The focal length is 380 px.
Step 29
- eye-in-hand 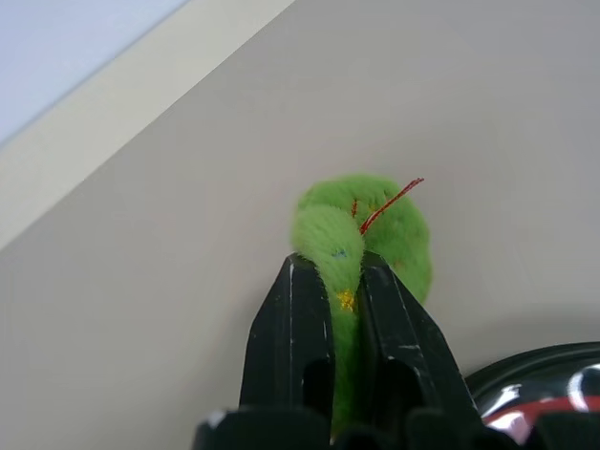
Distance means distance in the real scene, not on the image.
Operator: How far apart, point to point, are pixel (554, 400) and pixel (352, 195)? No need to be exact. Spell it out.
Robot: ten centimetres
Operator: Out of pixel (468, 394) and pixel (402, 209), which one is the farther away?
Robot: pixel (402, 209)
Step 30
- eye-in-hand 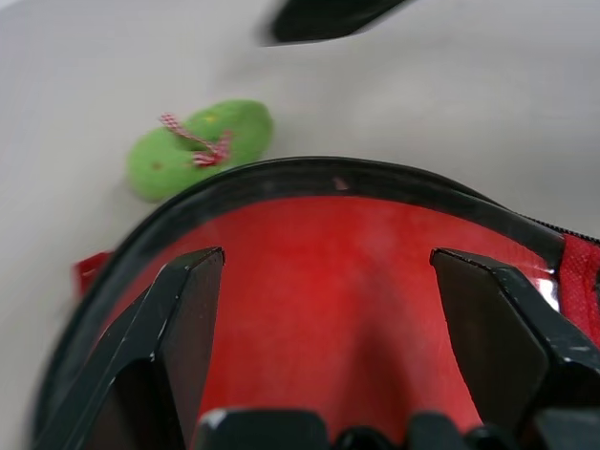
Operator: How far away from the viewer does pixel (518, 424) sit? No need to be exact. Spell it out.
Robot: seven centimetres
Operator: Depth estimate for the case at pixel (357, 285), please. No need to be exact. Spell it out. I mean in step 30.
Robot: thirteen centimetres
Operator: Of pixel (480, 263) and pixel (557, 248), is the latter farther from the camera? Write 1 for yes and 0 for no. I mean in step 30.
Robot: 1
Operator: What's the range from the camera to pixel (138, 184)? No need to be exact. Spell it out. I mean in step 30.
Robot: nineteen centimetres
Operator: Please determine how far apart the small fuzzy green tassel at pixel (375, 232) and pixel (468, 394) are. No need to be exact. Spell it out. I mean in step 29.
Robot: five centimetres
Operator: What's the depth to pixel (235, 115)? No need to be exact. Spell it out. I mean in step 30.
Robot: twenty-one centimetres
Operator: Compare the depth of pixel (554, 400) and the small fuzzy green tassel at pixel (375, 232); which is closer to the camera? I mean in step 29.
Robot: the small fuzzy green tassel at pixel (375, 232)
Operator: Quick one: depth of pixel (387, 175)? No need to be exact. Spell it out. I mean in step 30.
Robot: sixteen centimetres
